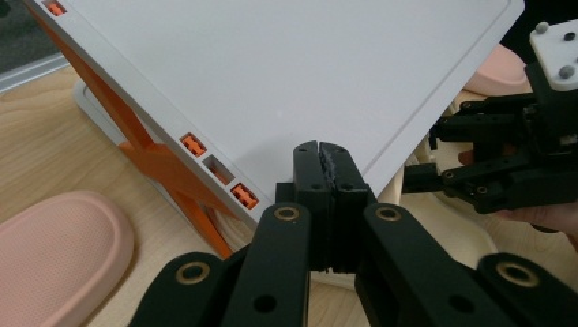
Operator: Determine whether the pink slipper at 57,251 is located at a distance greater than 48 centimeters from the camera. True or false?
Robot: False
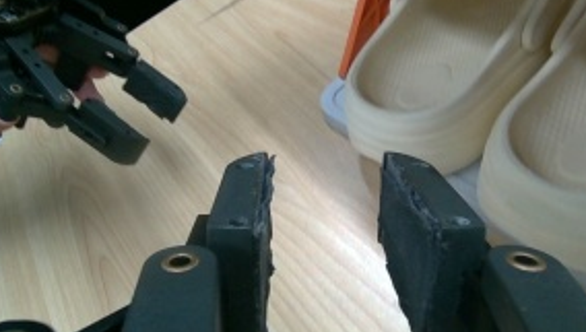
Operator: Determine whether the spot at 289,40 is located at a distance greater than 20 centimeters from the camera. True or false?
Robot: True
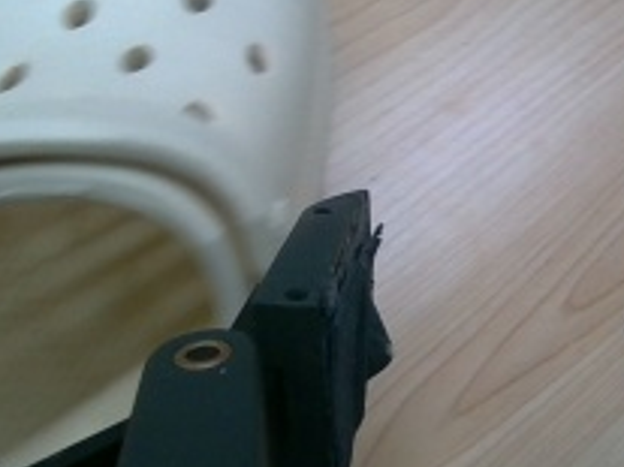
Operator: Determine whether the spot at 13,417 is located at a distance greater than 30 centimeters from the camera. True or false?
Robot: False
